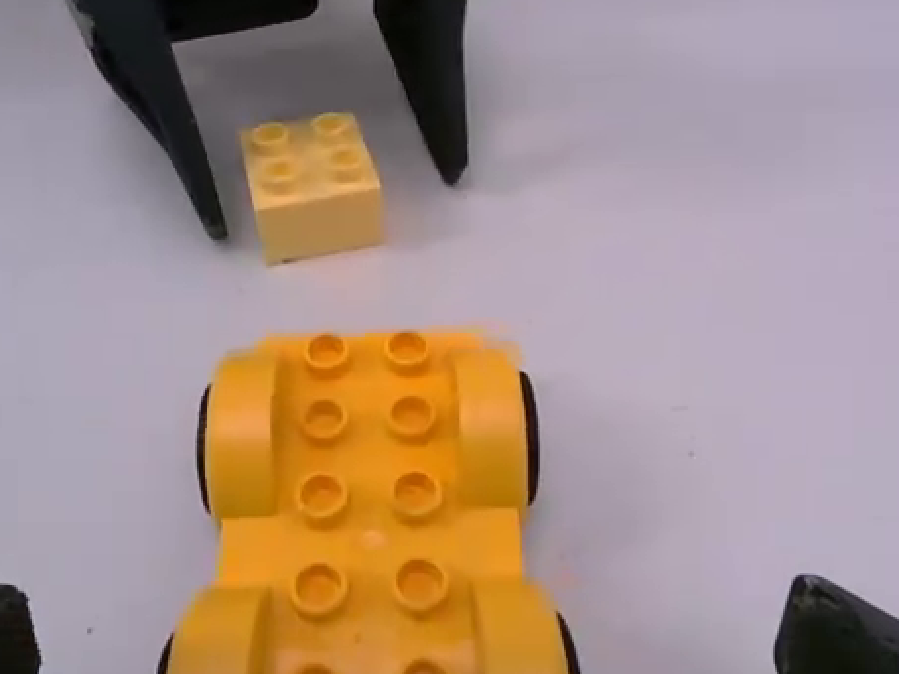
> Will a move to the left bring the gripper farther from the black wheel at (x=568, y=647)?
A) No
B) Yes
B)
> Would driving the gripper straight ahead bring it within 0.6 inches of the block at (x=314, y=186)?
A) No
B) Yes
A)
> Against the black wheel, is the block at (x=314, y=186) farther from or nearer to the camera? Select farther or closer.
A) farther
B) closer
A)
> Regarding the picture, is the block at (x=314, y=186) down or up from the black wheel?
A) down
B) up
B)
